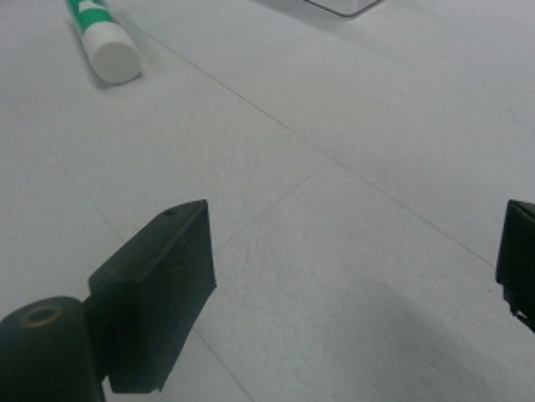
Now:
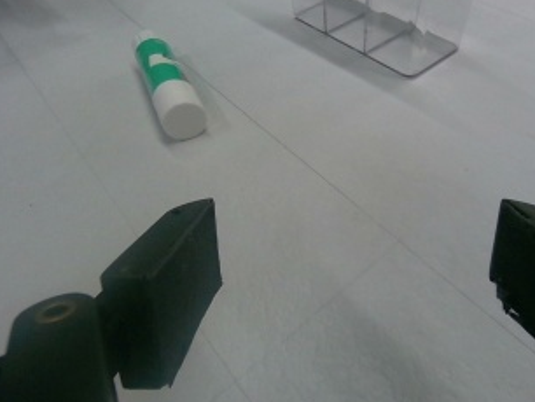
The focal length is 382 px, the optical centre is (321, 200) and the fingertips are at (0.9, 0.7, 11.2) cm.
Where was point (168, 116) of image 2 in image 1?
[99, 56]
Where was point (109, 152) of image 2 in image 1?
[41, 100]
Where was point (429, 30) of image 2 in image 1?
out of view
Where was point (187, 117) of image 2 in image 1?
[119, 58]
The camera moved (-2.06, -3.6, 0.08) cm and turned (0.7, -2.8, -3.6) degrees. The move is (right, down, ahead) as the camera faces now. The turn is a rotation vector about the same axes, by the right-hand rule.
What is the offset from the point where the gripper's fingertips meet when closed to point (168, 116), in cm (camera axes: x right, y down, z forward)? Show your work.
Match in image 1: (99, 56)
Lens distortion: small
Without the rotation = (99, 56) rotated by (-0.7, 2.8, 3.6) degrees = (133, 52)
Disparity in y = 52 - 116 = -64 px
Pixels from centre = 52 - 200 = -148 px
Depth = (focal length * move down - pixels from centre * move ahead) / disparity = (382 * (-3.6) - (-148) * 0.08) / (-64) = (-1375.2 - (-11.84)) / (-64) = -1363.36 / (-64) = 21.3 cm
Right of the camera = (x - centre x) * depth / focal length = (168 - 321) * 21.3 / 382 = -8.5 cm
Down from the camera = (y - centre y) * depth / focal length = (116 - 200) * 21.3 / 382 = -4.7 cm
From the fingertips = (right, down, depth) - fingertips = (-8.5, -4.7, 21.3) - (0.9, 0.7, 11.2) = (-9.4, -5.4, 10.1) cm
Would closing now pinch that exact spot? no
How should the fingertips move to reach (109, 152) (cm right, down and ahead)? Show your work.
Match in image 1: (41, 100)
Lens distortion: small
Without the rotation = (41, 100) rotated by (-0.7, 2.8, 3.6) degrees = (76, 92)
Disparity in y = 92 - 152 = -60 px
Pixels from centre = 92 - 200 = -108 px
Depth = (focal length * move down - pixels from centre * move ahead) / disparity = (382 * (-3.6) - (-108) * 0.08) / (-60) = (-1375.2 - (-8.64)) / (-60) = -1366.56 / (-60) = 22.8 cm
Right of the camera ~ -12.8 cm
Down from the camera ~ -2.9 cm
From the fingertips = (right, down, depth) - fingertips = (-12.8, -2.9, 22.8) - (0.9, 0.7, 11.2) = (-13.7, -3.6, 11.6) cm
Would closing now pinch that exact spot? no
